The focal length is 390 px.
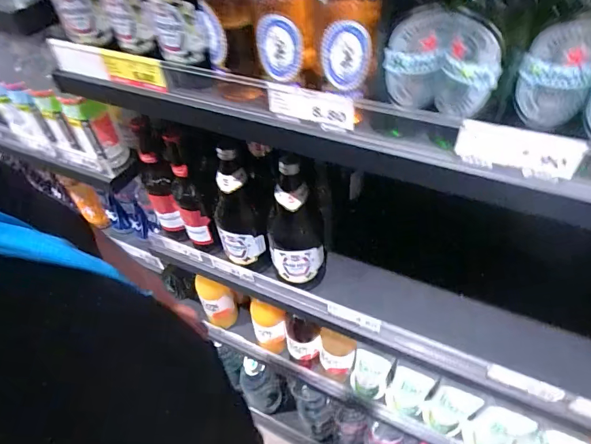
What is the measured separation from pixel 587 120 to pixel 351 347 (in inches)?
25.28

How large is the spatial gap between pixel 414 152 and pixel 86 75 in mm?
433

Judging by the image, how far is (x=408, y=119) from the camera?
35.7 centimetres

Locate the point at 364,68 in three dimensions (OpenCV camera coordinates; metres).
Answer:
(0.063, -0.139, 0.355)

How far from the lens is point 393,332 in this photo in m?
0.630

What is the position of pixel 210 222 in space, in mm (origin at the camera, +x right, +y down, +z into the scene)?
(-152, 2, 701)

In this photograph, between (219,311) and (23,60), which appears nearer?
(23,60)

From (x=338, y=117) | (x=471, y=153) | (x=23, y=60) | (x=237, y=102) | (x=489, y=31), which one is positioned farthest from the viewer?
(x=23, y=60)

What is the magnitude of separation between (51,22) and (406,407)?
934 mm

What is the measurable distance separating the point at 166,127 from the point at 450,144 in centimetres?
41.5

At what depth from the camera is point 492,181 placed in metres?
0.347

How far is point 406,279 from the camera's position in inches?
28.43

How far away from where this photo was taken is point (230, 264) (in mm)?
732

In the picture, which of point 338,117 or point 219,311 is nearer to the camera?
point 338,117

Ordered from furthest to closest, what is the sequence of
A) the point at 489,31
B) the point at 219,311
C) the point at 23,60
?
the point at 219,311, the point at 23,60, the point at 489,31

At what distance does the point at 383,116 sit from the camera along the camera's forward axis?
0.368m

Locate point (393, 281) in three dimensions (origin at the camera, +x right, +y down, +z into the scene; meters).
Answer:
(0.181, 0.110, 0.724)

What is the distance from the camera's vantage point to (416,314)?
681mm

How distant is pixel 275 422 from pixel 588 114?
1.238 meters

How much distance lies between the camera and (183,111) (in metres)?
0.463

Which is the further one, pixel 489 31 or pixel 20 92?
pixel 20 92

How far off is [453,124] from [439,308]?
16.67 inches

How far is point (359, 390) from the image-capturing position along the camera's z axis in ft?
2.993
